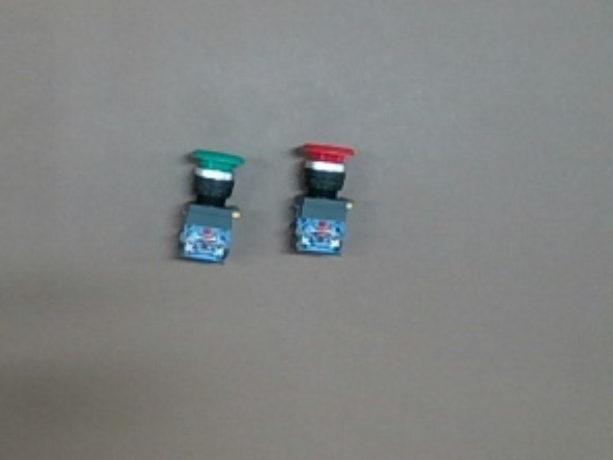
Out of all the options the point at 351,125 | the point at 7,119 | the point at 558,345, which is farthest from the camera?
the point at 558,345

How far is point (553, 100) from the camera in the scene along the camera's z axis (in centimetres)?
63.3

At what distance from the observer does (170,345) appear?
597mm

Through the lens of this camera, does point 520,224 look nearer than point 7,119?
No

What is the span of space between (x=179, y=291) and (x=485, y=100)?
271 mm

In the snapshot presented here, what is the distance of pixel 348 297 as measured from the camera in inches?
24.33

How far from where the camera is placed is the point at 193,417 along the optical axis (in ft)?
1.984

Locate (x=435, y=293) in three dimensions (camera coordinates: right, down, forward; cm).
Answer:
(9.6, 4.7, 62.9)

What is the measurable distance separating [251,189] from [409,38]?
0.532ft

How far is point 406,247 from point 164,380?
208mm

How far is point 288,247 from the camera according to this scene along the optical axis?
607mm

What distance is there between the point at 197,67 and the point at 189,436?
0.277 metres

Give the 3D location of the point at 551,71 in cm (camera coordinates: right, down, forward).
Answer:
(18.2, -12.0, 63.1)

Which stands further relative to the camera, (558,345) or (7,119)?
(558,345)

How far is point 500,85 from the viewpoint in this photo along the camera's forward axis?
62.5 cm

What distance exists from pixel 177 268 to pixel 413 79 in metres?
0.225

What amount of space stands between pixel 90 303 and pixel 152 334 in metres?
0.052

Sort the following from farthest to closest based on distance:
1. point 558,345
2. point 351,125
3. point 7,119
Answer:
point 558,345 → point 351,125 → point 7,119

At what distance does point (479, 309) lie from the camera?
637 millimetres

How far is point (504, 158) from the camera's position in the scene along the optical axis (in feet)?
2.068

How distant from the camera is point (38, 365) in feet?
1.906

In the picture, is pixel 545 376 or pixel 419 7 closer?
pixel 419 7

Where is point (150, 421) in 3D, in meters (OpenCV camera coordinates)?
(-0.118, 0.145, 0.599)
